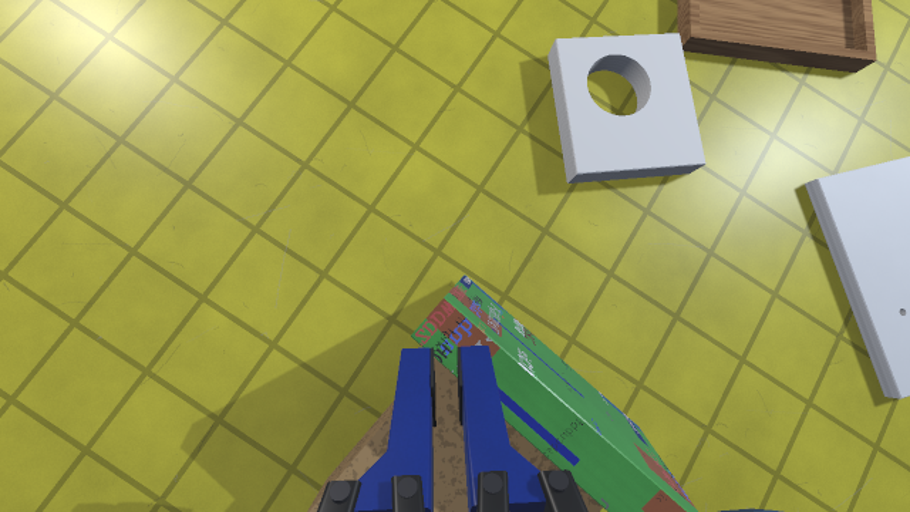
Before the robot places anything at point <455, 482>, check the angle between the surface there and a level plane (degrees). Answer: roughly 0°
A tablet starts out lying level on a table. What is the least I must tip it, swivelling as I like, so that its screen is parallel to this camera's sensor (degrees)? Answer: roughly 11°
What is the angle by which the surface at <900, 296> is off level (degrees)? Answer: roughly 0°
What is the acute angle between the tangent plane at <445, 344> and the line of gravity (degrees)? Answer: roughly 74°
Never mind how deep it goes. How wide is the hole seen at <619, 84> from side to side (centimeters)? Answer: roughly 3.8 cm
